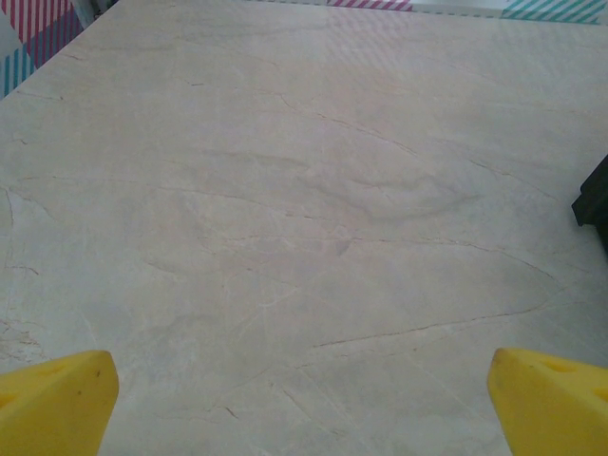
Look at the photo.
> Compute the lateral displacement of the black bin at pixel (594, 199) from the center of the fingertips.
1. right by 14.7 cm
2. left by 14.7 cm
1.
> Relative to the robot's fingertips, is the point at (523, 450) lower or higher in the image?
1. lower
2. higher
1.
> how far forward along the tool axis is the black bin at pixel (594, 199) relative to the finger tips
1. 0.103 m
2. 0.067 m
1.
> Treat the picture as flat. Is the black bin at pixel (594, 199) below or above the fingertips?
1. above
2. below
1.
